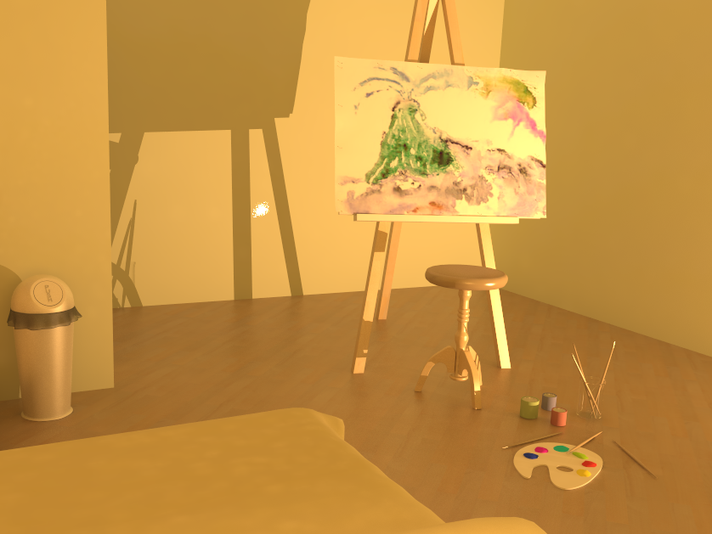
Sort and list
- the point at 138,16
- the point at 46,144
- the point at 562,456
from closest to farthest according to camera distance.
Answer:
the point at 562,456
the point at 46,144
the point at 138,16

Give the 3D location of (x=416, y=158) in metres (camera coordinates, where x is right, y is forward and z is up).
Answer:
(0.28, 3.52, 0.51)

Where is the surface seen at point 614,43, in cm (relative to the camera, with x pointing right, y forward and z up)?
(157, 455, 135)

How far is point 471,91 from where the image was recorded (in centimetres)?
360

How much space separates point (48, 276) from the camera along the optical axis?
9.18ft

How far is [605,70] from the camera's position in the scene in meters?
4.62

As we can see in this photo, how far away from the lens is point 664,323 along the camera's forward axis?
4.30 meters

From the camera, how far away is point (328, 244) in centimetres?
512

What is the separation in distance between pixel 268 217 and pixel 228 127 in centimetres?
62

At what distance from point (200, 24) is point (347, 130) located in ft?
5.12

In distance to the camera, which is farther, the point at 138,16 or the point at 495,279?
the point at 138,16

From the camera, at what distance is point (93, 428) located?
2767 mm

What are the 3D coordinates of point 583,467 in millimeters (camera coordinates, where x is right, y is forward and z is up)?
(789, 2587, -696)

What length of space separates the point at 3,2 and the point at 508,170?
2.24 meters

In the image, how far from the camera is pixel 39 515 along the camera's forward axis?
1334 mm

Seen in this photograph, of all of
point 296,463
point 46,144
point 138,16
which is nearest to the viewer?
point 296,463

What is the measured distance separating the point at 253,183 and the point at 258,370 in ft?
5.45

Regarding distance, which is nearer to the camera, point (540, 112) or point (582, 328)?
point (540, 112)

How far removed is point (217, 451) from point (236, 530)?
33cm

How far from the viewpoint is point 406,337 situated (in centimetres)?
416

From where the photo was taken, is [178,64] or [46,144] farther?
[178,64]

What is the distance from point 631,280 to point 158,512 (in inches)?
148

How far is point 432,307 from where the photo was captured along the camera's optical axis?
4898 mm
